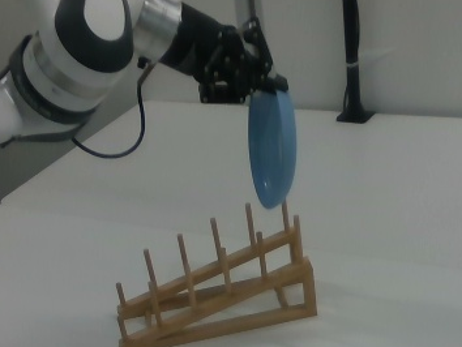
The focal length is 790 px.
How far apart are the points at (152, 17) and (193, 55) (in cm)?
7.0
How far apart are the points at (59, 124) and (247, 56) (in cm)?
25.5
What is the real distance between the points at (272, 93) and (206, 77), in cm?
9.3
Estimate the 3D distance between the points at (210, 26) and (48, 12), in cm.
20.8
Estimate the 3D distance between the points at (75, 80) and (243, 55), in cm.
24.4
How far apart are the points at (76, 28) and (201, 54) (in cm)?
18.5
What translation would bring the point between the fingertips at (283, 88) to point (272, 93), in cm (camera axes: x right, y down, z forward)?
-1.6, 0.8, -0.4
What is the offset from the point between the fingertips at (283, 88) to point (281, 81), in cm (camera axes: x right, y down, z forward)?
-0.4, -0.4, -1.8
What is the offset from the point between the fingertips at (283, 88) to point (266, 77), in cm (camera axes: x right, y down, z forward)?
-2.3, -0.7, -2.7
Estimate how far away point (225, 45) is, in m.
0.960
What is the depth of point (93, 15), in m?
0.808
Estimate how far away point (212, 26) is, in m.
0.942
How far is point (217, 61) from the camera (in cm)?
97.8
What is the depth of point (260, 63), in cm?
99.8
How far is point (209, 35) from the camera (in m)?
0.936
